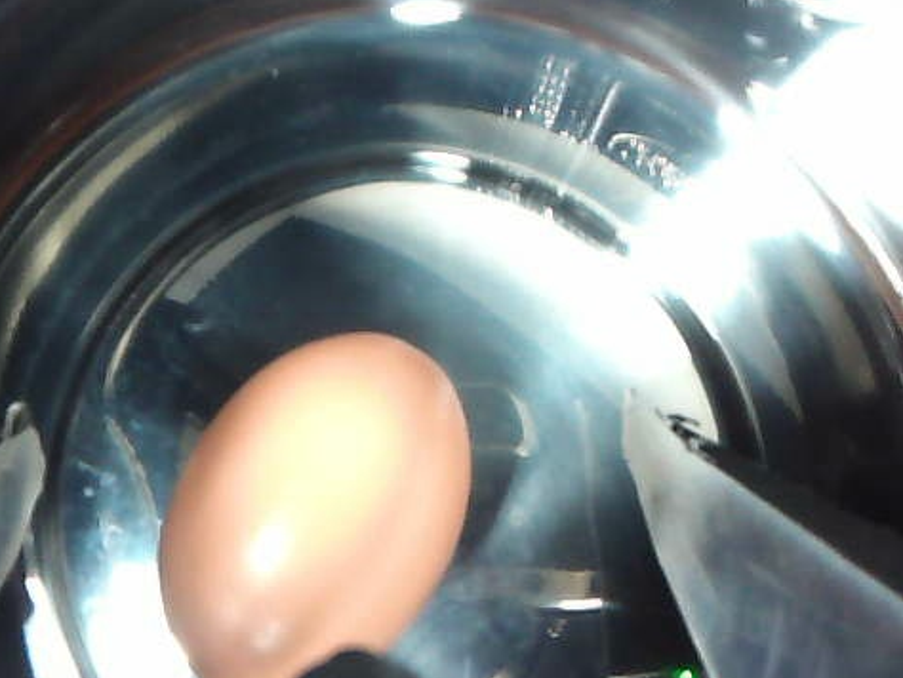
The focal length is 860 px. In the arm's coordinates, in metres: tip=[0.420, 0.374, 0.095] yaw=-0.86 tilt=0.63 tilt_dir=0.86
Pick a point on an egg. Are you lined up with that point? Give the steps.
Egg: pixel (317, 517)
Going straight down, the gripper lands at: (340, 429)
Error right in the image: about -0.002 m
Error up in the image: about -0.013 m
Image right, in the arm's axes = (cos(yaw), sin(yaw)) = (cos(-0.86), sin(-0.86)) = (0.652, -0.758)
Image up, in the arm's axes = (-sin(yaw), cos(yaw)) = (0.758, 0.652)
Move = error right * image right + error up * image up = -0.002 * (0.652, -0.758) + (-0.013) * (0.758, 0.652) = (-0.011, -0.007) m
Target = tip + move = (0.420, 0.374) + (-0.011, -0.007) = (0.409, 0.367) m
Distance to move = sqrt((-0.011)^2 + (-0.007)^2) = 0.013 m
Lined up (within 0.02 m)? 0.013 < 0.02, so yes
